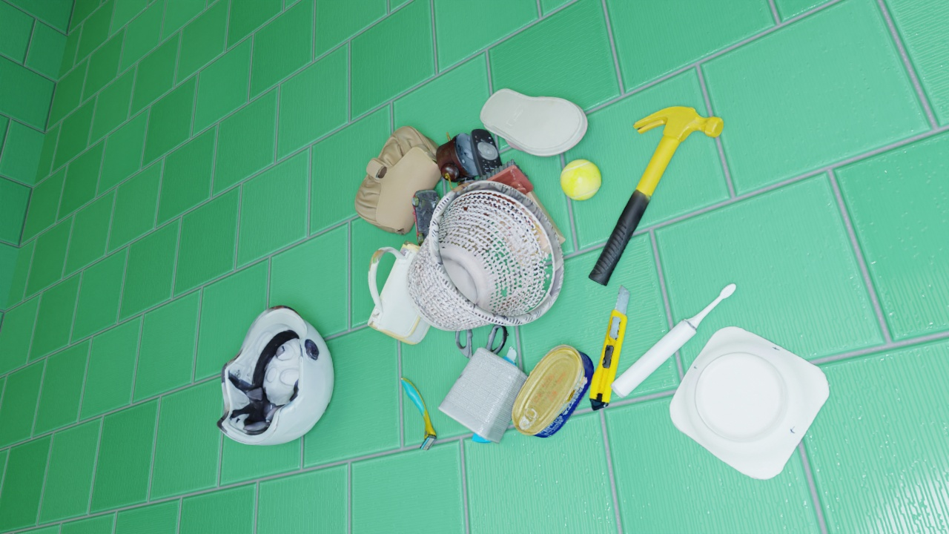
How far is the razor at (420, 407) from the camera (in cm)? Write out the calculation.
Edges: (406, 378), (427, 450)
True span across the view ≈ 12.8 cm
Span in pixels = √((427 - 406)² + (450 - 378)²) = 75 px
Focal length ≈ 680 px
Depth = focal length · true span / span in pixels = 680 · 12.8 / 75 = 116.1 cm
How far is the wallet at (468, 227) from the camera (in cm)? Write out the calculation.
Edges: (441, 242), (489, 242)
True span across the view ≈ 8.6 cm
Span in pixels = 489 - 441 = 48 px
Depth = focal length · true span / span in pixels = 680 · 8.6 / 48 = 121.8 cm
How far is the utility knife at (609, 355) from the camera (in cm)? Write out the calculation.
Edges: (624, 287), (596, 409)
True span across the view ≈ 18.6 cm
Span in pixels = √((624 - 596)² + (409 - 287)²) = 125 px
Depth = focal length · true span / span in pixels = 680 · 18.6 / 125 = 101.2 cm
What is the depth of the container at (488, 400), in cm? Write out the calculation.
Edges: (510, 362), (467, 428)
True span across the view ≈ 12.1 cm
Span in pixels = √((510 - 467)² + (428 - 362)²) = 79 px
Depth = focal length · true span / span in pixels = 680 · 12.1 / 79 = 104.2 cm
